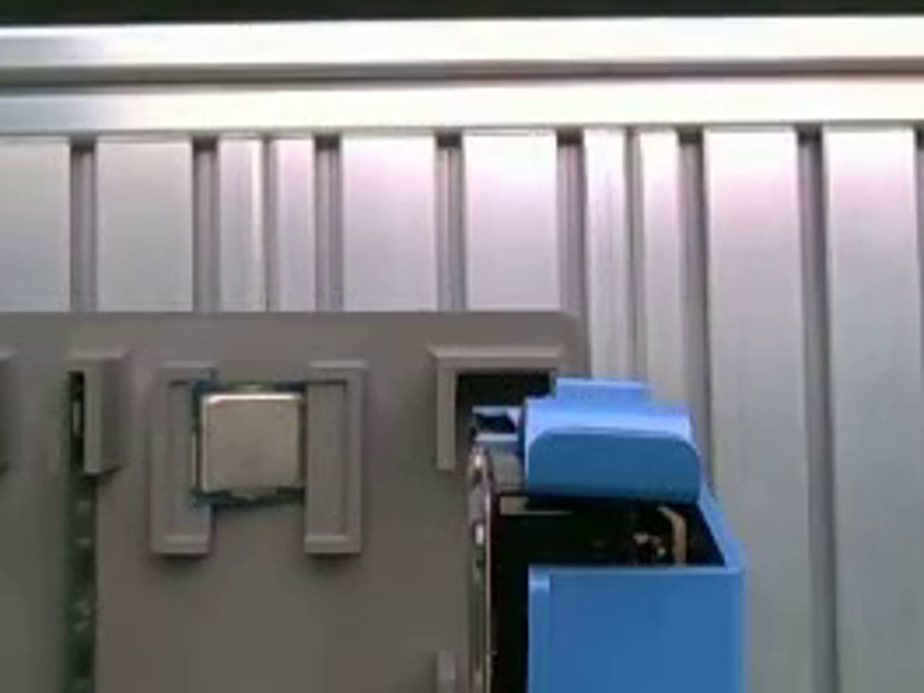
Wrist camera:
(1) Based on this photo, what's the distance between the processor chip @ x=260, y=439 and the grey fixture tray @ x=260, y=645? A rough figure will do.
Solution: Roughly 0.07 m.
(2) How wide is the processor chip from the gripper's point of view? A rough figure will do.
Solution: Roughly 0.03 m.
